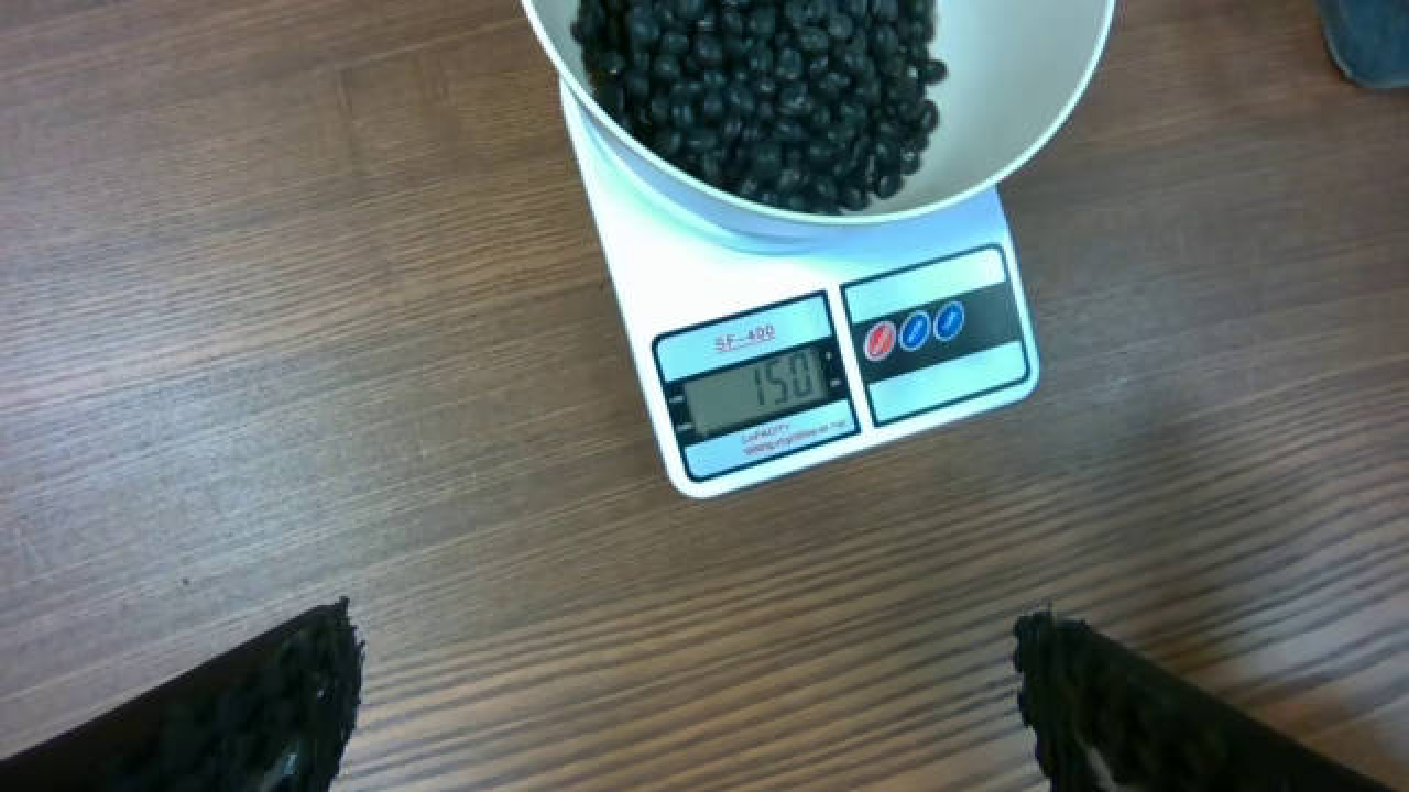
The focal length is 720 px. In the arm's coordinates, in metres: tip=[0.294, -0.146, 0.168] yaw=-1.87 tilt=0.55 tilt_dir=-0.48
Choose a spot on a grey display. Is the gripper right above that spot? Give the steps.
Grey display: pixel (756, 392)
Going straight down, the gripper lands at: (653, 524)
Offset right in the image ≈ 0.036 m
Offset up in the image ≈ 0.050 m
Image right, in the arm's axes = (cos(yaw), sin(yaw)) = (cos(-1.87), sin(-1.87)) = (-0.295, -0.956)
Image up, in the arm's axes = (-sin(yaw), cos(yaw)) = (0.956, -0.295)
Move = offset right × image right + offset up × image up = 0.036 × (-0.295, -0.956) + 0.050 × (0.956, -0.295) = (0.037, -0.049) m
New position = tip + move = (0.294, -0.146) + (0.037, -0.049) = (0.331, -0.195) m
Length of the move = √(0.037² + (-0.049)²) = 0.061 m
Lined up (within 0.02 m)? 0.061 ≥ 0.02, so no
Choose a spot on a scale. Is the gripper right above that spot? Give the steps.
Scale: pixel (820, 348)
Going straight down, the gripper lands at: (653, 524)
Offset right in the image ≈ 0.060 m
Offset up in the image ≈ 0.067 m
Image right, in the arm's axes = (cos(yaw), sin(yaw)) = (cos(-1.87), sin(-1.87)) = (-0.295, -0.956)
Image up, in the arm's axes = (-sin(yaw), cos(yaw)) = (0.956, -0.295)
Move = offset right × image right + offset up × image up = 0.060 × (-0.295, -0.956) + 0.067 × (0.956, -0.295) = (0.046, -0.077) m
New position = tip + move = (0.294, -0.146) + (0.046, -0.077) = (0.340, -0.223) m
Length of the move = √(0.046² + (-0.077)²) = 0.090 m
Lined up (within 0.02 m)? 0.090 ≥ 0.02, so no
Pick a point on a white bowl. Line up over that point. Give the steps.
White bowl: pixel (1020, 47)
Going straight down, the gripper lands at: (653, 524)
Offset right in the image ≈ 0.110 m
Offset up in the image ≈ 0.155 m
Image right, in the arm's axes = (cos(yaw), sin(yaw)) = (cos(-1.87), sin(-1.87)) = (-0.295, -0.956)
Image up, in the arm's axes = (-sin(yaw), cos(yaw)) = (0.956, -0.295)
Move = offset right × image right + offset up × image up = 0.110 × (-0.295, -0.956) + 0.155 × (0.956, -0.295) = (0.116, -0.151) m
New position = tip + move = (0.294, -0.146) + (0.116, -0.151) = (0.410, -0.297) m
Length of the move = √(0.116² + (-0.151)²) = 0.190 m
Lined up to begin with (within 0.02 m)? 0.190 ≥ 0.02, so no
